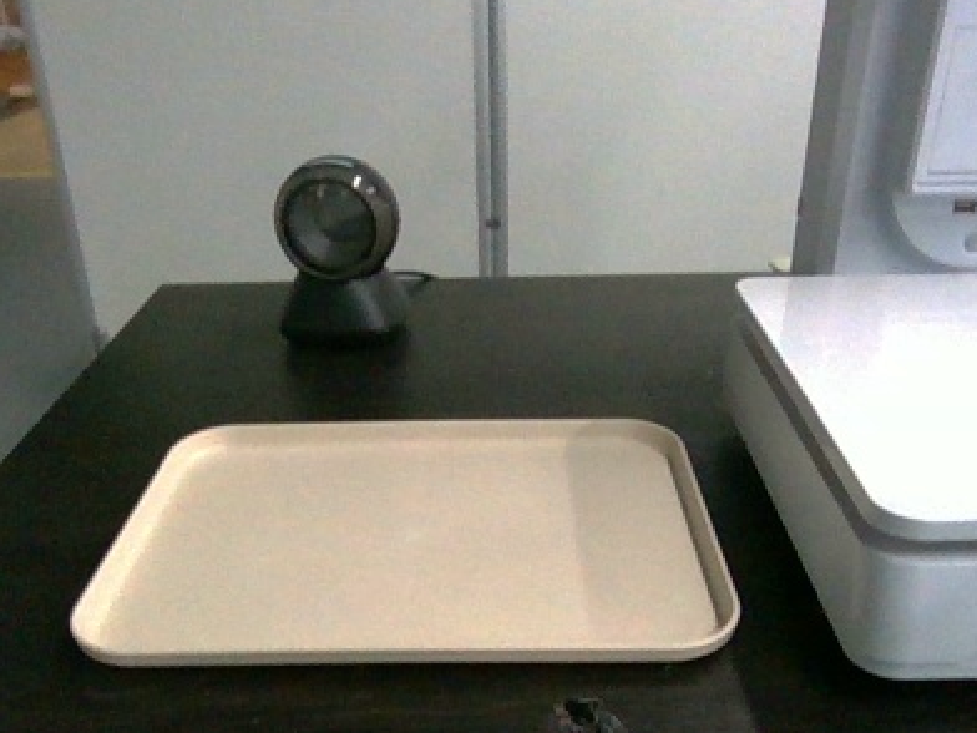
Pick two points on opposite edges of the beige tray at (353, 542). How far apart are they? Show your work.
Physical size: about 30.2 cm
Opposite edges: (112, 545), (715, 539)
Size in the image = sqrt((715 - 112)^2 + (545 - 539)^2) = 603 px
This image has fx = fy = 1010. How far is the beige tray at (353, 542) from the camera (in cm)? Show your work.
Distance = focal length * physical size / size in the image = 1010 * 30.2 / 603 = 50.6 cm
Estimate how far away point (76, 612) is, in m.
0.46
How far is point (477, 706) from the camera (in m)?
0.41
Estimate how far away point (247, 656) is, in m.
0.43
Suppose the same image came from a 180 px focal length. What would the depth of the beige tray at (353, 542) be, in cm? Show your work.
Distance = focal length * physical size / size in the image = 180 * 30.2 / 603 = 9.0 cm
